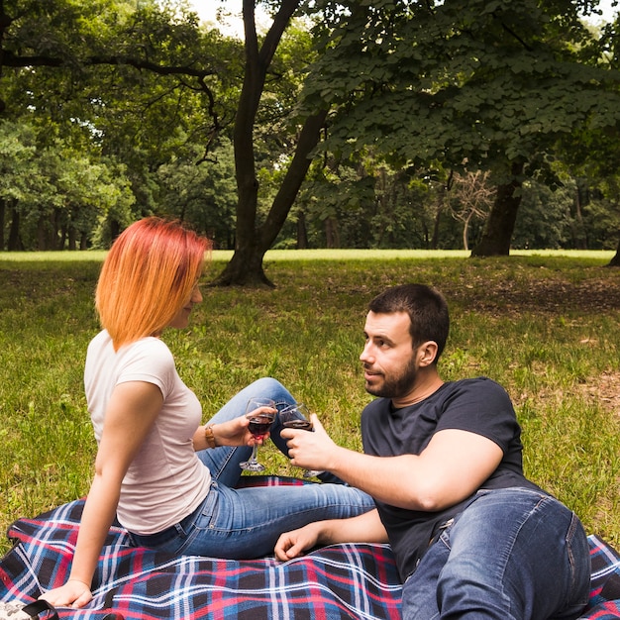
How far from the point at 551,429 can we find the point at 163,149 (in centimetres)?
1816

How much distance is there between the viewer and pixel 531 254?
30781 millimetres

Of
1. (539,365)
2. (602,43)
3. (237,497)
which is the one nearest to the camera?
(237,497)

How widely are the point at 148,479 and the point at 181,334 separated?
630cm

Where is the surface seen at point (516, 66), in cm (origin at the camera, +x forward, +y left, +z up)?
(996, -284, 335)

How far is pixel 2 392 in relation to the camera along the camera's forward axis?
648 cm

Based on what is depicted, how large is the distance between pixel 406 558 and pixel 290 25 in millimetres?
21605

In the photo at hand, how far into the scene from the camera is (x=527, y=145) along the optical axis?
9.60 m

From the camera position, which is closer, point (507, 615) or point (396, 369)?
point (507, 615)

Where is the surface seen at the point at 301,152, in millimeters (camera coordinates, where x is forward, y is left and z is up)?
(15008, 175, 3278)

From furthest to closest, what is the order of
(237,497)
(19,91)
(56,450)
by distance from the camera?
(19,91) > (56,450) > (237,497)

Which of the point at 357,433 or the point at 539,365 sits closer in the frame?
the point at 357,433

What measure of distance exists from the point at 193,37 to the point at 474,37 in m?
8.40

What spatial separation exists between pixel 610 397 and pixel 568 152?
10669 millimetres

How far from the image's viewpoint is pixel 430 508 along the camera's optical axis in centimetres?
274

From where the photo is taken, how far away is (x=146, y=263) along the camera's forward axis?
116 inches

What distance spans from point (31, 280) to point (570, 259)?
17932 millimetres

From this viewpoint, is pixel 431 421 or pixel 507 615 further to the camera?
pixel 431 421

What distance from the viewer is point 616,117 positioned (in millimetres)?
9328

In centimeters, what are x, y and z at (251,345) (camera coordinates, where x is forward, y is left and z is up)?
(849, 69, -41)

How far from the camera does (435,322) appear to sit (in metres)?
3.17

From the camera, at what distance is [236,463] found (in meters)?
3.90

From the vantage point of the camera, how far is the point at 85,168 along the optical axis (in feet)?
126
